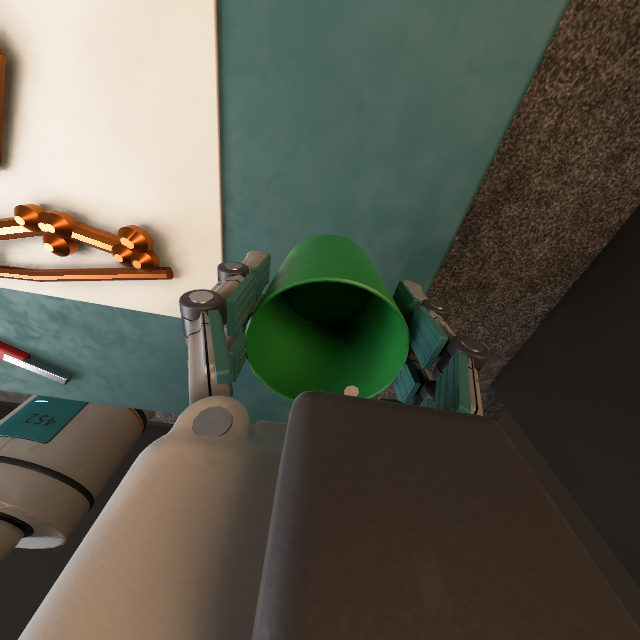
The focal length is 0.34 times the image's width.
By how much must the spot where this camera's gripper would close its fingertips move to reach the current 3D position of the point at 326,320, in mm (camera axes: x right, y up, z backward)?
(0, -6, -67)

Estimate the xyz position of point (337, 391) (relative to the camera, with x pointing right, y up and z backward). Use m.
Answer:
(0.011, -0.047, -0.156)

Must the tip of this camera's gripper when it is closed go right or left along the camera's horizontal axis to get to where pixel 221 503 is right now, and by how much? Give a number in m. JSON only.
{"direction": "left", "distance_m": 0.021}

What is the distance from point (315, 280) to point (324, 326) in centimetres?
11.6

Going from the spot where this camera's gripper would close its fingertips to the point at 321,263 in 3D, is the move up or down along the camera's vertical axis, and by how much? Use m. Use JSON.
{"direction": "up", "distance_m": 0.023}

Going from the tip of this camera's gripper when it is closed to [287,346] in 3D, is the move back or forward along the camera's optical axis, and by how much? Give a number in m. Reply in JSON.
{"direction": "forward", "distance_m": 0.026}

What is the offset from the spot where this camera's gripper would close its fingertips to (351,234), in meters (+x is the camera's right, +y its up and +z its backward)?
(0.035, 0.105, -0.161)

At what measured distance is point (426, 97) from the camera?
0.238m

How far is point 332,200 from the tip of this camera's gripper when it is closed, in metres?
0.197

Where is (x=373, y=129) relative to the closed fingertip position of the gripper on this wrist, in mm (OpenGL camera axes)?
(51, 195, -103)

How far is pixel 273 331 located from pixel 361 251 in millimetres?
84

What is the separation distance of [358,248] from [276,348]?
91mm

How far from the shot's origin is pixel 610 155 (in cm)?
88.9

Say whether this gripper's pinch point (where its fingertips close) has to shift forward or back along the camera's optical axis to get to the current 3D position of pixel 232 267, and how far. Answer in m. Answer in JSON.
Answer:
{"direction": "back", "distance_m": 0.034}

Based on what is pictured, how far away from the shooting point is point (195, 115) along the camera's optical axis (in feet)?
0.806

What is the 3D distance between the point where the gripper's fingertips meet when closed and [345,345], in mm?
51

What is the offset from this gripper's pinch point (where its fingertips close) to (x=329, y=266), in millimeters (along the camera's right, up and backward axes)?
(-1, 20, 33)

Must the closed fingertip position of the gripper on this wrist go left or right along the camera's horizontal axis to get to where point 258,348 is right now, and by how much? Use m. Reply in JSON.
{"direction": "left", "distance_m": 0.042}

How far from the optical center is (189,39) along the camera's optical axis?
0.217 metres

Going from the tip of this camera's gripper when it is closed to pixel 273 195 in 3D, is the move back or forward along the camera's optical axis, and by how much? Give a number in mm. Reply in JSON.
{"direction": "forward", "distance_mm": 138}
